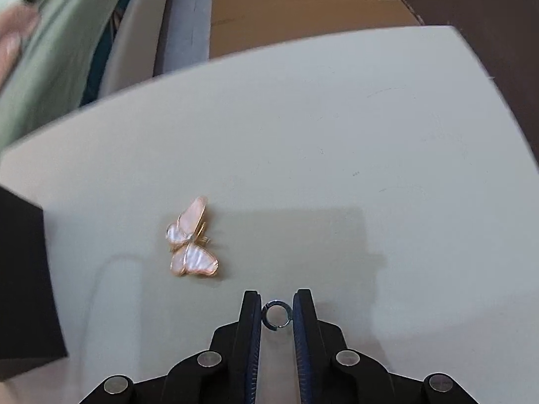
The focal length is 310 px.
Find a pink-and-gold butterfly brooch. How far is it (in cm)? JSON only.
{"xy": [185, 233], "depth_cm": 16.2}
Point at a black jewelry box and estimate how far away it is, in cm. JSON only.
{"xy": [17, 287], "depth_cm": 13.4}
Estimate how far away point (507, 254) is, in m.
0.126
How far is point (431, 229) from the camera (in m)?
0.140
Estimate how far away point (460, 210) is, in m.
0.139
